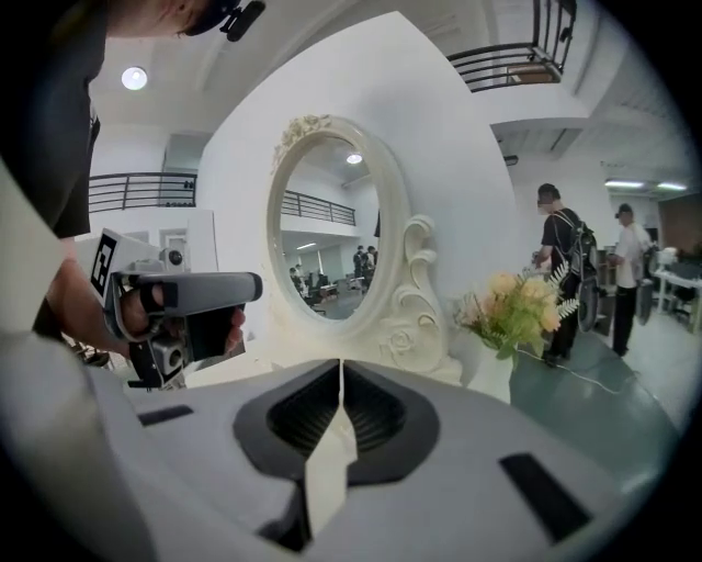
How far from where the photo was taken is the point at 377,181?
30.6 cm

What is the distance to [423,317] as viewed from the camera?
0.30 m

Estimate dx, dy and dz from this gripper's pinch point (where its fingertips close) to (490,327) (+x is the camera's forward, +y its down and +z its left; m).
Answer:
(0.080, 0.015, -0.211)

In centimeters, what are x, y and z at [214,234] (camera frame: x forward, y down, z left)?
(141.6, -46.5, 136.3)

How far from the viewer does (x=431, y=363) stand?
29.7 cm

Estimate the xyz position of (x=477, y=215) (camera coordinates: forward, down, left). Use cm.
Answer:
(24.3, -11.5, -23.7)

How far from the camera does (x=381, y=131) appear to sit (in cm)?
30.4

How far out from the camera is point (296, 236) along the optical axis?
0.57 m

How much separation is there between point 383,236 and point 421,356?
26.0cm

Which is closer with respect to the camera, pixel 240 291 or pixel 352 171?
pixel 240 291

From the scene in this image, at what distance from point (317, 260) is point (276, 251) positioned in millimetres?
199

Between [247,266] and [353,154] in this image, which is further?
[247,266]

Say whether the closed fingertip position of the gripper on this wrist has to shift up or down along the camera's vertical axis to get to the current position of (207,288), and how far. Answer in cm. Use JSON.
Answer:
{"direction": "up", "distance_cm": 4.7}

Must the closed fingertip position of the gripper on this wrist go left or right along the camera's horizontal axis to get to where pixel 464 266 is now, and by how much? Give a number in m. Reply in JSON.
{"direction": "right", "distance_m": 0.224}

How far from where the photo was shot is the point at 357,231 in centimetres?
40.9

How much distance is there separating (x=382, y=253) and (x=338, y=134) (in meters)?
0.33

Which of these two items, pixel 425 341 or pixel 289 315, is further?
pixel 289 315

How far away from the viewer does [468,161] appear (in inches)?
9.12

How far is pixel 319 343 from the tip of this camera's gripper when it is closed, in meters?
0.44

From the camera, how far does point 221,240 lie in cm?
129.0

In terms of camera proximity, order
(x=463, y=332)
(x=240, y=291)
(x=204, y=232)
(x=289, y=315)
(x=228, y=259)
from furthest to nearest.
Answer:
1. (x=204, y=232)
2. (x=228, y=259)
3. (x=289, y=315)
4. (x=463, y=332)
5. (x=240, y=291)

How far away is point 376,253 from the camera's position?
0.37m

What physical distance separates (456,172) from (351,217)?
0.26 metres

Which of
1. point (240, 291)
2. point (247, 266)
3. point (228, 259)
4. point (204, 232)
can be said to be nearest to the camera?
point (240, 291)

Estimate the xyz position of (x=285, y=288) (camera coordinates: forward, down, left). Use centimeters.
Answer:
(59.4, 3.3, 22.6)

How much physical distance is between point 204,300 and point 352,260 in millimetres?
361

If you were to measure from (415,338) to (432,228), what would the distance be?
0.707 ft
